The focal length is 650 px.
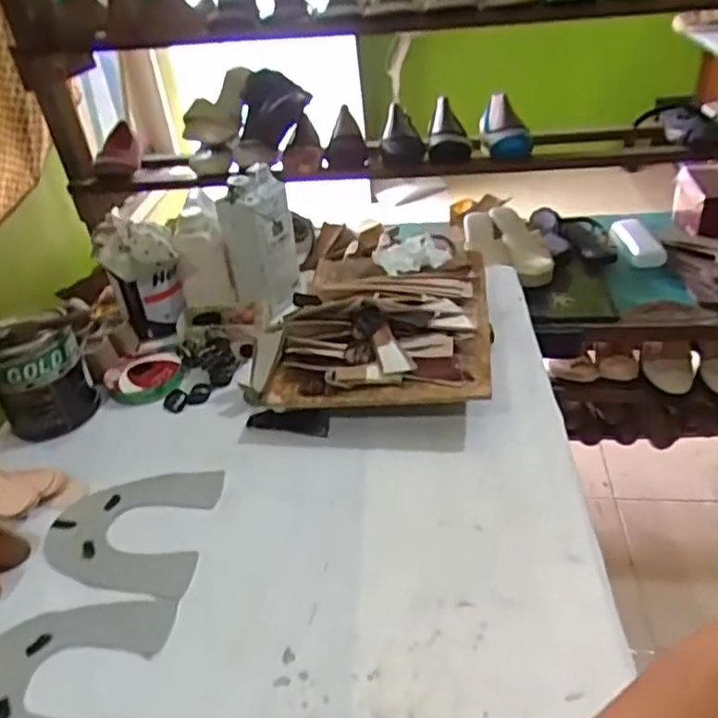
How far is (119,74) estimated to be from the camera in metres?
2.37

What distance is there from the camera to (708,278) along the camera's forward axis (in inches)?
46.22

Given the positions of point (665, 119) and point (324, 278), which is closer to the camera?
point (324, 278)

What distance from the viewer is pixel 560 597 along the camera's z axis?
1.845 feet

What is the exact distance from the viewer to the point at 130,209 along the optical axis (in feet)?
6.71

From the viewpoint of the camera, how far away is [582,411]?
1397mm

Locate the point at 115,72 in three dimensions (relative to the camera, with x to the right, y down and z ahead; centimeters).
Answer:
(-88.4, -103.9, 235.4)

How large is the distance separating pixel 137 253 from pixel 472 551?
0.58 meters

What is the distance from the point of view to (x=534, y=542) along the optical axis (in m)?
0.61

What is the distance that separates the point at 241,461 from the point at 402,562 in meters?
0.23

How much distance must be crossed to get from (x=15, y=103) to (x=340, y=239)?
852 mm

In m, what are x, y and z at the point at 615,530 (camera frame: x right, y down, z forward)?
(0.598, 0.400, 1.512)

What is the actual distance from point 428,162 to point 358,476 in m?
0.67

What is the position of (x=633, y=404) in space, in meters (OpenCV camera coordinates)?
(0.566, 0.095, 1.340)

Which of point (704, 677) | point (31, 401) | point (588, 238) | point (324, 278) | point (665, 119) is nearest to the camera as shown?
point (704, 677)

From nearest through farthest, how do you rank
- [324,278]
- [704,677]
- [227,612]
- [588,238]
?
[704,677] → [227,612] → [324,278] → [588,238]

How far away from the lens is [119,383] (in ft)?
2.73

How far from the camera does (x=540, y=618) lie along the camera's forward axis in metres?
0.55

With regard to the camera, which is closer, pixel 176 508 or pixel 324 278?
pixel 176 508

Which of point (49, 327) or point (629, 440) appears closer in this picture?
point (49, 327)

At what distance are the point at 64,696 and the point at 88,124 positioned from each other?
7.258ft

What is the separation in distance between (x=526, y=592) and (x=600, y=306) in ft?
2.51

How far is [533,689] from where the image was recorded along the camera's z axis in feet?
1.62
